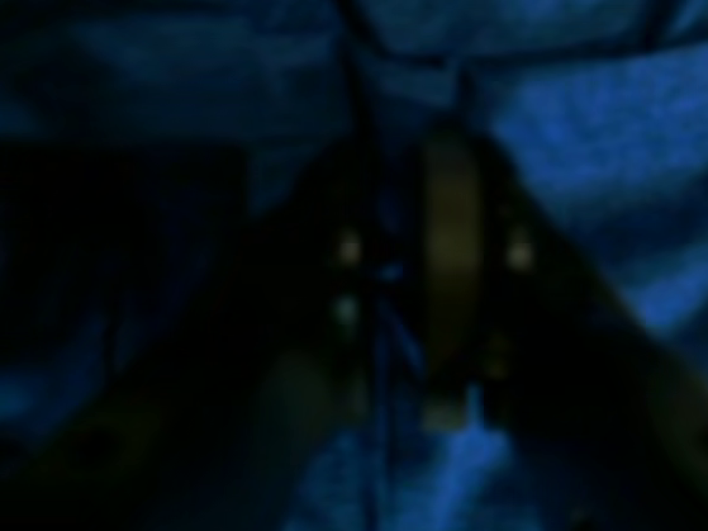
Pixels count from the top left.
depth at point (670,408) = 0.066 metres
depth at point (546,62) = 0.111 metres
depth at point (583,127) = 0.115 metres
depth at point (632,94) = 0.115 metres
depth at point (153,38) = 0.092 metres
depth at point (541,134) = 0.113 metres
